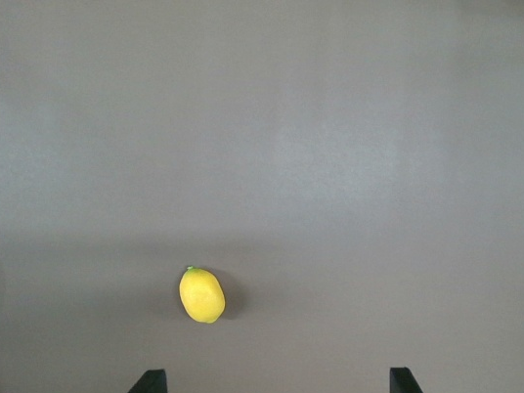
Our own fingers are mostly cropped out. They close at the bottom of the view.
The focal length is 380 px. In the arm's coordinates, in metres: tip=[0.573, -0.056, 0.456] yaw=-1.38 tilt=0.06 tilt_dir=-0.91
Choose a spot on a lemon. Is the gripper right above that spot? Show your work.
Lemon: at (202, 300)
Spot straight below the gripper: (279, 248)
Gap right in the image ≈ -0.114 m
Gap up in the image ≈ -0.067 m
Image right, in the arm's axes = (cos(yaw), sin(yaw)) = (cos(-1.38), sin(-1.38)) = (0.190, -0.982)
Image up, in the arm's axes = (-sin(yaw), cos(yaw)) = (0.982, 0.190)
Move = gap right × image right + gap up × image up = -0.114 × (0.190, -0.982) + (-0.067) × (0.982, 0.190) = (-0.087, 0.099) m
New position = tip + move = (0.573, -0.056) + (-0.087, 0.099) = (0.486, 0.043) m
Length of the move = √((-0.087)² + 0.099²) = 0.132 m
Lined up (within 0.02 m)? 0.132 ≥ 0.02, so no
